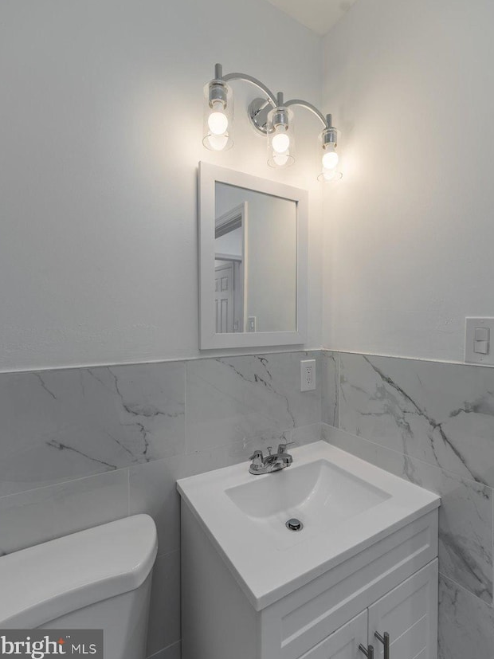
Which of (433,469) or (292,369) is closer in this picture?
(433,469)

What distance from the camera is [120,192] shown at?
0.91m

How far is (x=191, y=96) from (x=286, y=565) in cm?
136

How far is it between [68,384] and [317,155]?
4.14 feet

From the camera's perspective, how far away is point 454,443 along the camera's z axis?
91 centimetres

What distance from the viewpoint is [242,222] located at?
112 centimetres

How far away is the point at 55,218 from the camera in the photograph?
83cm

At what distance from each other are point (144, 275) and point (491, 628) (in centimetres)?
137

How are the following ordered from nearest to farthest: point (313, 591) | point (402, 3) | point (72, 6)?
point (313, 591), point (72, 6), point (402, 3)

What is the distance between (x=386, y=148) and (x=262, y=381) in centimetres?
94

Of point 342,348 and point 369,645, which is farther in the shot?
point 342,348

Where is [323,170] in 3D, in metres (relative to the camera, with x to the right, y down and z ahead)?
(0.30, -0.61, 1.19)

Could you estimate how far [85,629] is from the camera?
2.29 feet

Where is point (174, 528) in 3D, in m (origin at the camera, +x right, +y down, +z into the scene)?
(-0.24, 0.64, 1.01)

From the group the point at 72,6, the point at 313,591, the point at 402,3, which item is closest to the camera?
the point at 313,591

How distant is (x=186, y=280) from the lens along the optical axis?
1023 millimetres

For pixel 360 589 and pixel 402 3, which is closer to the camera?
pixel 360 589

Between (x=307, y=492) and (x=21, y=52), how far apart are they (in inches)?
61.4

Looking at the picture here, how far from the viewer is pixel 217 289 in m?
1.07

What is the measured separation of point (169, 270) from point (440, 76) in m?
1.01

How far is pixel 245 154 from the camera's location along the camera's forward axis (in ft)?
3.68

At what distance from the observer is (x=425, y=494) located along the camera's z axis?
956mm

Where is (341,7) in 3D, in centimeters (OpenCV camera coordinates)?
(37, -126, 120)
